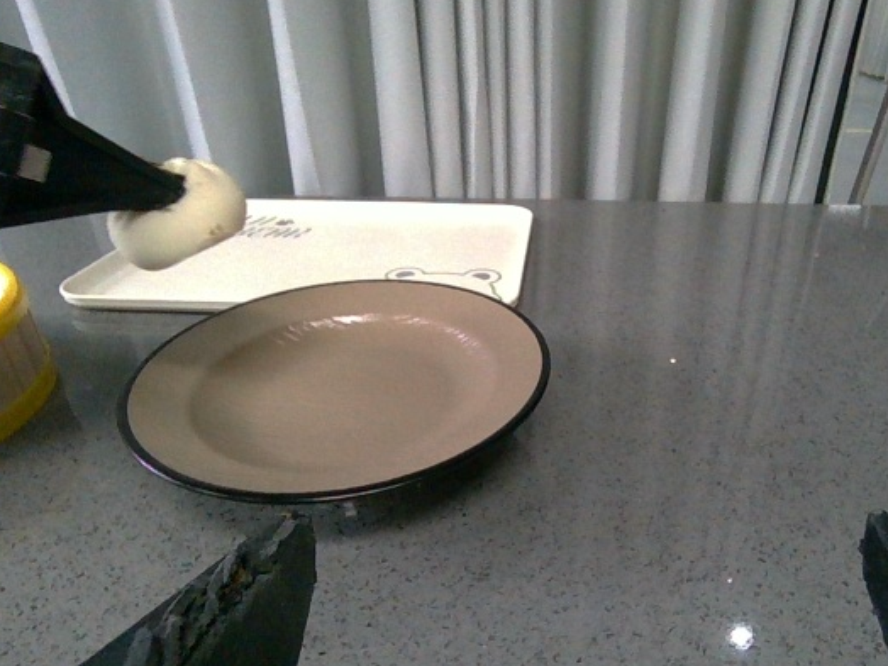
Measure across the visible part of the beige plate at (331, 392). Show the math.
Actual span: about 21.4 cm
Opposite edges: (125, 435), (544, 346)
Span in pixels = sqrt((544 - 125)^2 + (435 - 346)^2) = 428 px
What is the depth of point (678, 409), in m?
0.418
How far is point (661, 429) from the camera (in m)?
0.400
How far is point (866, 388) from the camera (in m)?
0.440
